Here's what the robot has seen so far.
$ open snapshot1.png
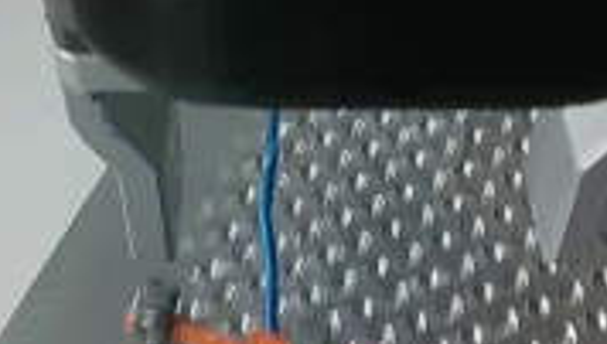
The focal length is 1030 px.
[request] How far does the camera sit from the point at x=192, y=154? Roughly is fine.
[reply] 44 cm
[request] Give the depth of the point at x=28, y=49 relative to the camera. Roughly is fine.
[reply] 161 cm
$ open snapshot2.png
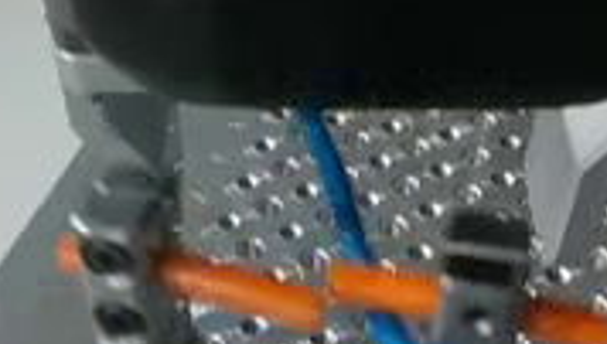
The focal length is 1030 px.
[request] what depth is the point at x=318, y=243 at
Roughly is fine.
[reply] 31 cm
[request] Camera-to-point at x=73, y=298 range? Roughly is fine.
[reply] 30 cm
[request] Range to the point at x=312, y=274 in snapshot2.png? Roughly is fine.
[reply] 30 cm
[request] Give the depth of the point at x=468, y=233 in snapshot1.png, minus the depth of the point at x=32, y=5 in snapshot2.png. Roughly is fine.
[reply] -135 cm
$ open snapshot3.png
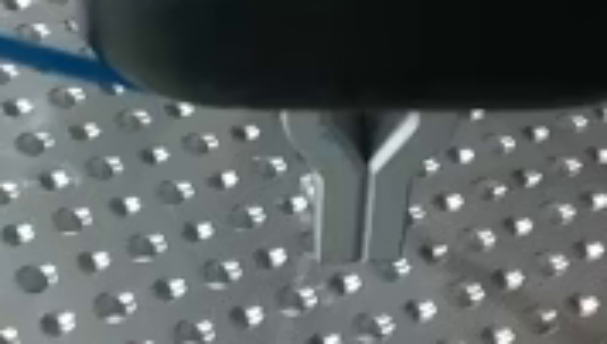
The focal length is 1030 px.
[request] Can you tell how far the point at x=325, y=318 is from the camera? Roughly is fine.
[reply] 26 cm
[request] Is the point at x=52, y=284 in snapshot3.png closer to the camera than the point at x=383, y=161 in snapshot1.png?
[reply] yes
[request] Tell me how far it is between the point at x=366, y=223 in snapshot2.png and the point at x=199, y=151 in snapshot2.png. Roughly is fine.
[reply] 7 cm
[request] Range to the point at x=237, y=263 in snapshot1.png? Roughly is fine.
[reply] 39 cm
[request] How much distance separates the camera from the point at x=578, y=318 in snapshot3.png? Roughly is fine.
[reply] 27 cm
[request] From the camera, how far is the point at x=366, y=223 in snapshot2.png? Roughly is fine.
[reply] 32 cm
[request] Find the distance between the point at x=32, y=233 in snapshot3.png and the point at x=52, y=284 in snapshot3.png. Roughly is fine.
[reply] 2 cm
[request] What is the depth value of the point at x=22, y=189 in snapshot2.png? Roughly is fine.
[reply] 143 cm
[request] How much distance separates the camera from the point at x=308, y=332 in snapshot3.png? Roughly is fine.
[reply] 25 cm
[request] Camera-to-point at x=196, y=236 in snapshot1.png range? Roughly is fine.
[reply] 40 cm
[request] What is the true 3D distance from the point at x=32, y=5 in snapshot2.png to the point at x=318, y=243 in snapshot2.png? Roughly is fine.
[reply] 155 cm
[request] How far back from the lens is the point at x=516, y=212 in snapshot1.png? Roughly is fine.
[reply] 41 cm
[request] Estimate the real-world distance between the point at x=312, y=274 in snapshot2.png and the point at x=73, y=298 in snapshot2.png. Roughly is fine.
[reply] 7 cm
